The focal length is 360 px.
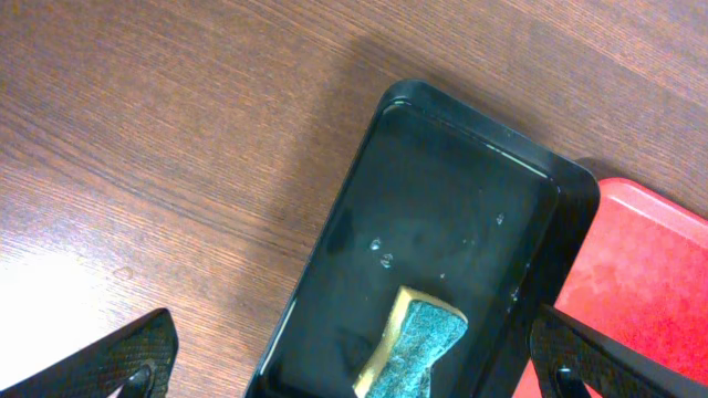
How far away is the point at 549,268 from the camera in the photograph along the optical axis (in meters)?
0.29

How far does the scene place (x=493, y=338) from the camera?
0.996 feet

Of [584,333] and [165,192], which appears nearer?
[584,333]

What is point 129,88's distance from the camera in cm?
26.3

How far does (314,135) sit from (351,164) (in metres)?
0.04

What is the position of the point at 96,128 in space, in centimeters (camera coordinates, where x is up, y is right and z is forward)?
(5.2, -18.9, 26.1)

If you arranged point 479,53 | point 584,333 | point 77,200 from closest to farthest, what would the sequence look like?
1. point 584,333
2. point 77,200
3. point 479,53

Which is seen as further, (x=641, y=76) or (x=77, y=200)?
(x=641, y=76)

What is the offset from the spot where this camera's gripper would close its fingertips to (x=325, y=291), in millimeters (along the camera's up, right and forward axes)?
(-39, -22, 190)

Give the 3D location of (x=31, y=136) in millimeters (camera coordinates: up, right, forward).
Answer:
(46, -232, 256)

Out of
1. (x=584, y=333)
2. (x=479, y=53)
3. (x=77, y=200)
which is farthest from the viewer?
(x=479, y=53)

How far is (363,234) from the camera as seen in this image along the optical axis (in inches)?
11.33

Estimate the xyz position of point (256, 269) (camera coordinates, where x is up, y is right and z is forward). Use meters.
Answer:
(-0.054, -0.077, 0.280)

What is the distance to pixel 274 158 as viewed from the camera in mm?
279

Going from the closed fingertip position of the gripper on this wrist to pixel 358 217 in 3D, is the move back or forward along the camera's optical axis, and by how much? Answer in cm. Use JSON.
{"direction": "forward", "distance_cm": 19.1}

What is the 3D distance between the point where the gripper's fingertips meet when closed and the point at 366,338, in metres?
0.21

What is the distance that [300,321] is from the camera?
0.28 m

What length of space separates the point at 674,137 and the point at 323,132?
0.32 metres

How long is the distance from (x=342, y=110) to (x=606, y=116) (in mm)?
237

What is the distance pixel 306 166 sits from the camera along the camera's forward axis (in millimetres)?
283

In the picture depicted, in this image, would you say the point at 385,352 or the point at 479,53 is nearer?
the point at 385,352

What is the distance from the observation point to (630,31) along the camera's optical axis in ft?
1.04

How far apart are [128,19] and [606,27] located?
1.291 feet

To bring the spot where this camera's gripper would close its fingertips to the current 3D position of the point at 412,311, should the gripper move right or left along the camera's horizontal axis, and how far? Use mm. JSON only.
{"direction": "right", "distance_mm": 44}

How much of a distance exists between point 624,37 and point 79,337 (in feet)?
1.68

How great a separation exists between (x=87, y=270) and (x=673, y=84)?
51.8 centimetres

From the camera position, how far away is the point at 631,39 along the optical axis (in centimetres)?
31.8
